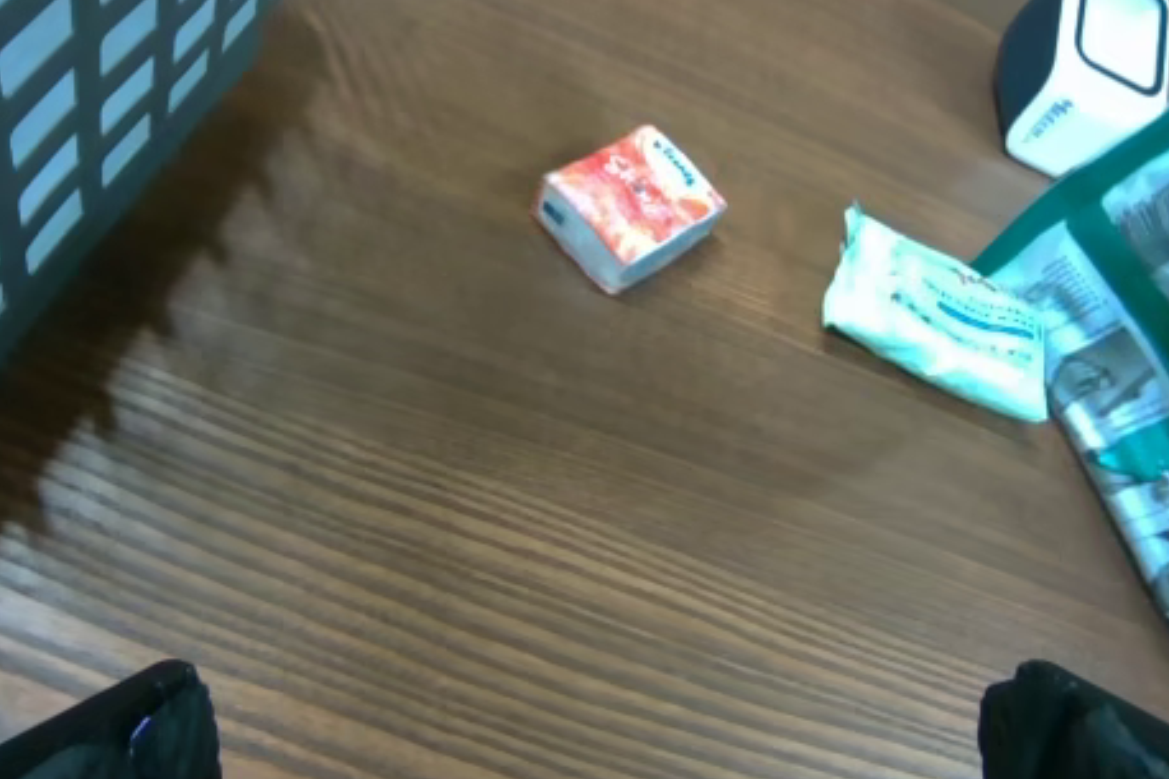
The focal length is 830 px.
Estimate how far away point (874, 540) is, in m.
0.35
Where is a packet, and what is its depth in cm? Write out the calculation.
Location: (912, 305)
Edges: (841, 266), (1040, 375)
Apparent span = √((1040 − 841)² + (375 − 266)²) = 227 px
True span ≈ 11.0 cm
Distance = focal length × true span / apparent span = 830 × 11.0 / 227 = 40.2 cm
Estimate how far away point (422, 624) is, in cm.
26.7
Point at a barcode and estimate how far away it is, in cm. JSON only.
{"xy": [1162, 226], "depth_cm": 35.6}
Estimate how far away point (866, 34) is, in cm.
55.6
